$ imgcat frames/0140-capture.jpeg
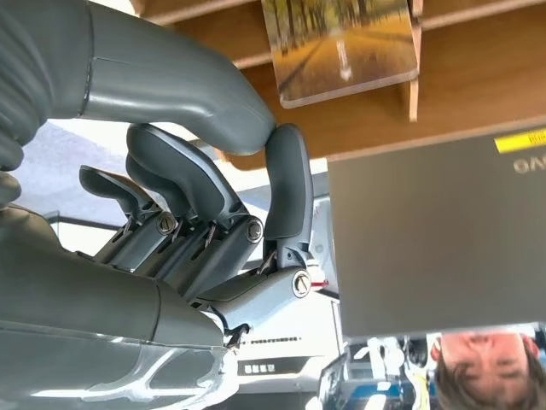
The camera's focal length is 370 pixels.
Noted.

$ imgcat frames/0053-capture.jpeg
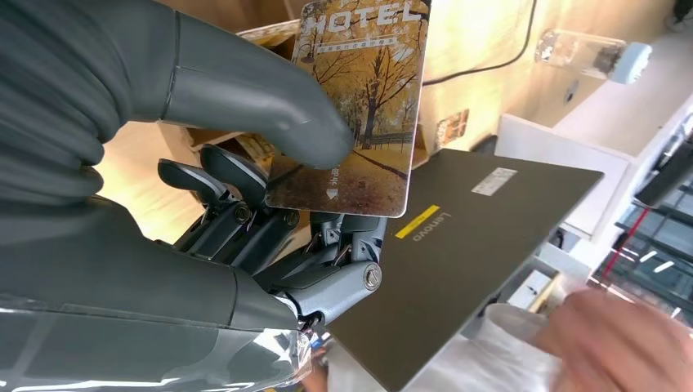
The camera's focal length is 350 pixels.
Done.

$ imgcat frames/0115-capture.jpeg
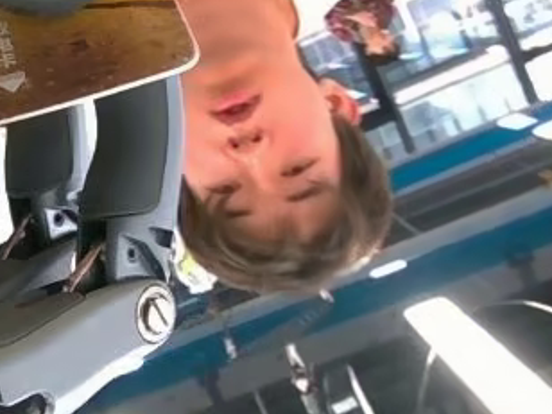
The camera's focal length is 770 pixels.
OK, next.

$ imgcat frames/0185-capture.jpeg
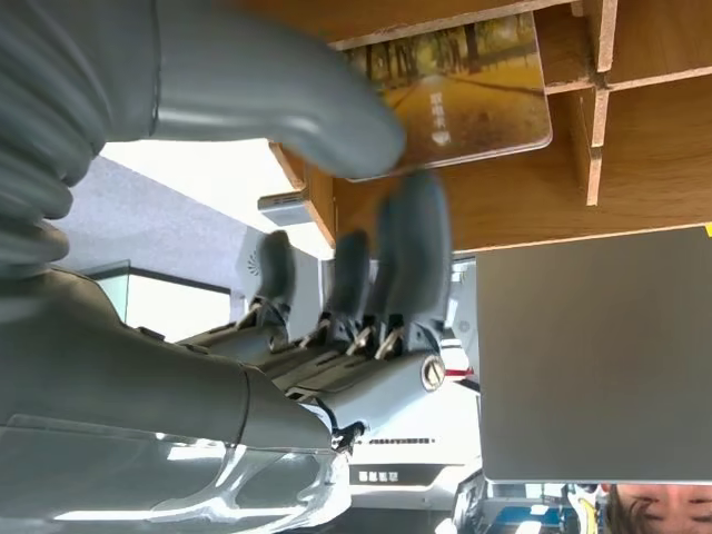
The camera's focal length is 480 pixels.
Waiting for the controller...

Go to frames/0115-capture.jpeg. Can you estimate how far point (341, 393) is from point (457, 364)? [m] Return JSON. {"estimate_m": 1.101}
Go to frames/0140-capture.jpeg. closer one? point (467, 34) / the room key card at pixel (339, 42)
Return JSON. {"estimate": "room key card at pixel (339, 42)"}
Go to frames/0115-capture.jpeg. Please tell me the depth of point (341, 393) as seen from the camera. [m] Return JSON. {"estimate_m": 2.284}
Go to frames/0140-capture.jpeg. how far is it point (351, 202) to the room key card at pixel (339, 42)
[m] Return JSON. {"estimate_m": 0.191}
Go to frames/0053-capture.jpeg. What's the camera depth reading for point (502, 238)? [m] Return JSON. {"estimate_m": 0.384}
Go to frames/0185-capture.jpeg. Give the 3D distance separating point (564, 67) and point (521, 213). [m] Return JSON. {"estimate_m": 0.059}
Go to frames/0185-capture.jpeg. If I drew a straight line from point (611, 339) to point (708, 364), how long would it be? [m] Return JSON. {"estimate_m": 0.050}
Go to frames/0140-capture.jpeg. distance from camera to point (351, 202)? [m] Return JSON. {"estimate_m": 0.331}
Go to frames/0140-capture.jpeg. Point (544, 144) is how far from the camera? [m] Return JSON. {"estimate_m": 0.290}
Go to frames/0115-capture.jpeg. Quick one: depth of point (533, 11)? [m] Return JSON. {"estimate_m": 5.785}
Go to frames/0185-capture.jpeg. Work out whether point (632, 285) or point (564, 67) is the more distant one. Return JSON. {"estimate": "point (632, 285)"}
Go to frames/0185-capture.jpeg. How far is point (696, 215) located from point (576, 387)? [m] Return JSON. {"estimate_m": 0.137}
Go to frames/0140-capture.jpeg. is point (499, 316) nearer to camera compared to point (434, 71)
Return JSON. {"estimate": false}
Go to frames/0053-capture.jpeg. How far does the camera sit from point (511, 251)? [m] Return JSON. {"estimate_m": 0.362}
